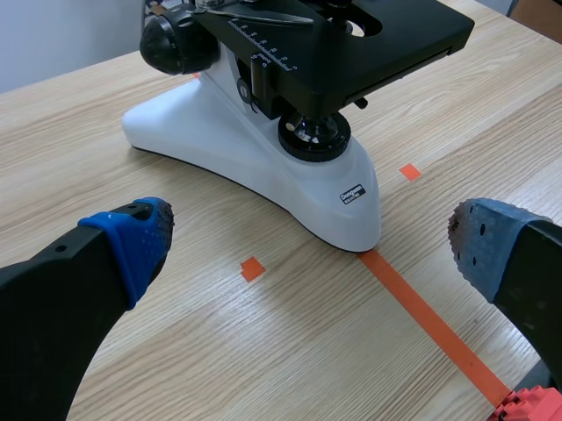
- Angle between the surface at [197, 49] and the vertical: 10°
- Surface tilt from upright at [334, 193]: 70°
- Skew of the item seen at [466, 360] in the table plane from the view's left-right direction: 54°
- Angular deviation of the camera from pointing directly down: 35°
